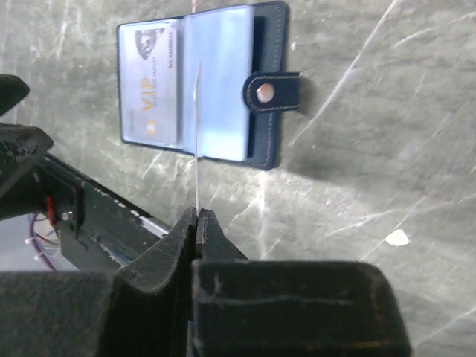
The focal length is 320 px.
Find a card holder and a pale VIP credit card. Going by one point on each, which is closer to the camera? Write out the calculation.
Card holder: pixel (230, 37), depth ≈ 20.3 cm
Pale VIP credit card: pixel (147, 39), depth ≈ 24.9 cm
Compare the depths: 20.3 < 24.9
Closer to the camera: card holder
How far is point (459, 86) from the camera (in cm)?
14.9
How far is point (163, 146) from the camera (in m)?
0.276
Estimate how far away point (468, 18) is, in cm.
14.2
